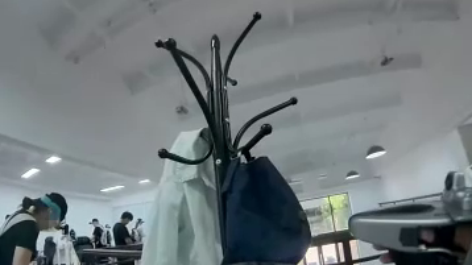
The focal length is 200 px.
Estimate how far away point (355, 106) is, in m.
4.248
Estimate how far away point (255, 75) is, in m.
3.309
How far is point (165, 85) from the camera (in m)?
2.973
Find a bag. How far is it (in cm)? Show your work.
Pixel: (266, 222)
Edge pixels: (226, 211), (302, 210)
Apparent span = √((302 - 226)² + (211 - 210)²) = 76 px
True span ≈ 12.9 cm
Depth = focal length × true span / apparent span = 200 × 12.9 / 76 = 33.9 cm
